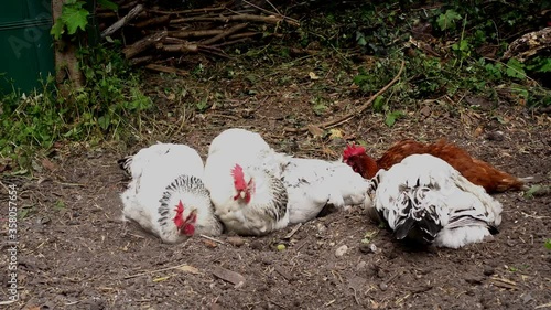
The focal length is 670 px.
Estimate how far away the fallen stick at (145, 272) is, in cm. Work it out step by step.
Endpoints: (124, 276), (198, 270)
Actual span ≈ 40.4 cm
Apparent span = √((198 - 124)² + (276 - 270)²) = 74 px
Distance = focal length · actual span / apparent span = 670 · 40.4 / 74 = 365.8 cm
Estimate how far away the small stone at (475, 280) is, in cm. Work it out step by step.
Endpoints: (464, 279), (483, 280)
Actual span ≈ 9.8 cm
Apparent span = √((483 - 464)² + (280 - 279)²) = 19 px
Distance = focal length · actual span / apparent span = 670 · 9.8 / 19 = 345.6 cm
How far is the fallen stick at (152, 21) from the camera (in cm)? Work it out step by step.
Endpoints: (134, 25), (170, 18)
Actual span ≈ 36.9 cm
Apparent span = √((170 - 134)² + (25 - 18)²) = 37 px
Distance = focal length · actual span / apparent span = 670 · 36.9 / 37 = 668.2 cm
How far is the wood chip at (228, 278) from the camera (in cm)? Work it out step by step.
Endpoints: (215, 267), (244, 284)
Actual span ≈ 18.2 cm
Apparent span = √((244 - 215)² + (284 - 267)²) = 34 px
Distance = focal length · actual span / apparent span = 670 · 18.2 / 34 = 358.6 cm
